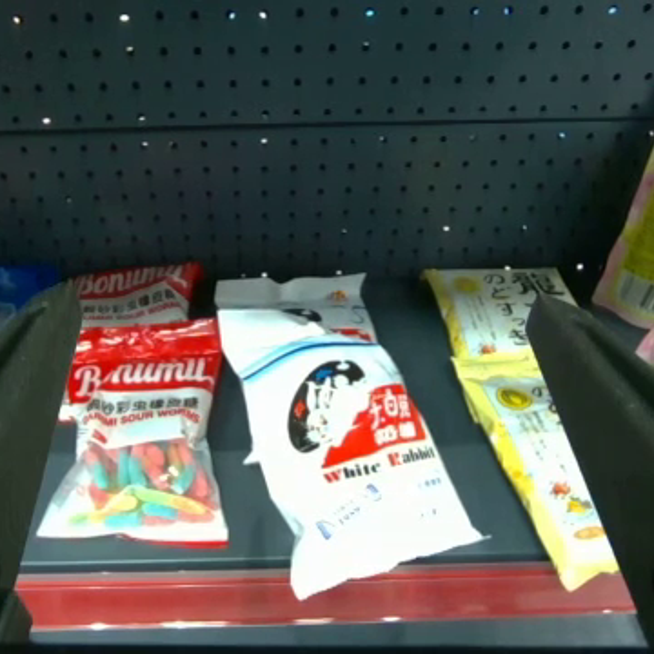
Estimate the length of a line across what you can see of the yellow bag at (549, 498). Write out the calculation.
Actual span ≈ 18.1 cm
Edges: (493, 363), (584, 581)
Span in pixels = √((584 - 493)² + (581 - 363)²) = 236 px
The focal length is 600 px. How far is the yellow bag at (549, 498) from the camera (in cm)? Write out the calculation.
Depth = focal length × actual span / span in pixels = 600 × 18.1 / 236 = 46.0 cm
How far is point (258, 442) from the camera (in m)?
0.431
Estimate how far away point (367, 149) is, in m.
0.497
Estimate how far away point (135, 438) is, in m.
0.433
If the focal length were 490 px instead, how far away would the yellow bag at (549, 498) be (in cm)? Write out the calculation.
Depth = focal length × actual span / span in pixels = 490 × 18.1 / 236 = 37.6 cm
